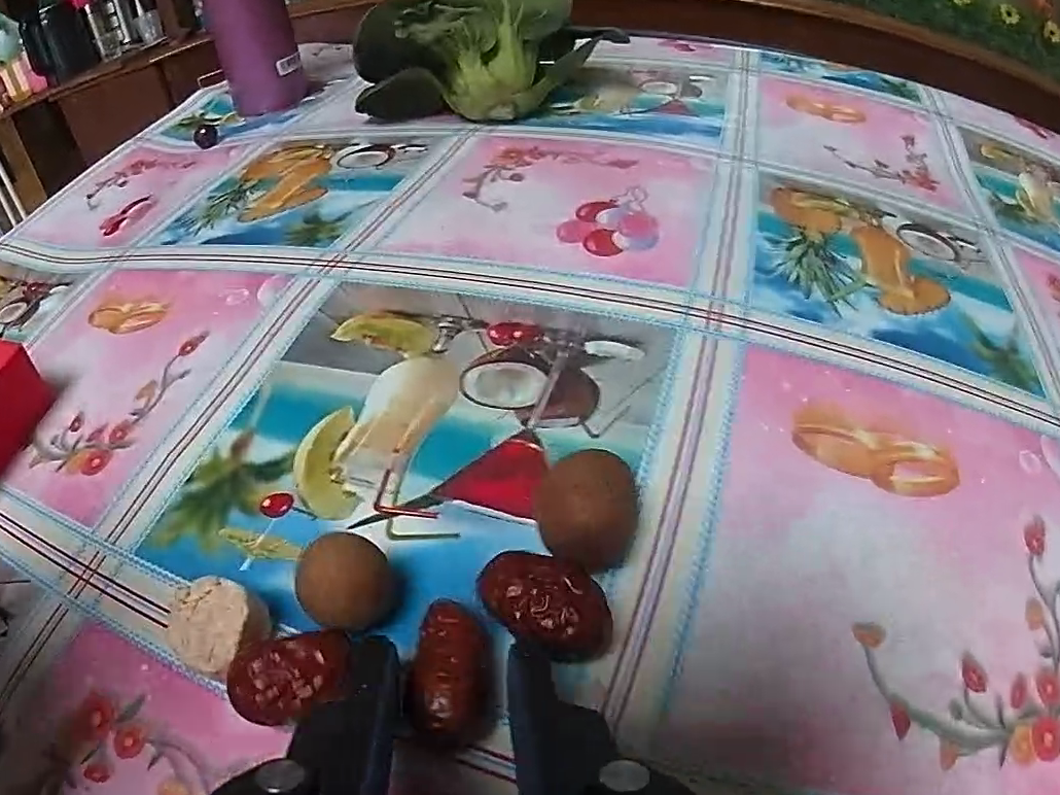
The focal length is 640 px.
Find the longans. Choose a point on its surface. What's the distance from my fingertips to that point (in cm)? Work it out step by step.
Where the fingertips would meet: pixel (456, 665), depth ≈ 12.9 cm
Longans: pixel (349, 583), depth ≈ 12.7 cm
Ahead = object depth − fingertip depth = 12.7 − 12.9 = -0.2 cm
Right of the fingertips ≈ -2.2 cm
Down from the fingertips ≈ -1.8 cm
Straight-line distance = √(ahead² + right² + down²) = √((-0.2)² + (-2.2)² + (-1.8)²) = 2.8 cm
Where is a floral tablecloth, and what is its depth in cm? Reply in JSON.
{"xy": [872, 516], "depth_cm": 13.7}
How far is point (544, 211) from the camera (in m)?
0.244
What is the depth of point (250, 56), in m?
0.379
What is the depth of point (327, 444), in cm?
17.8
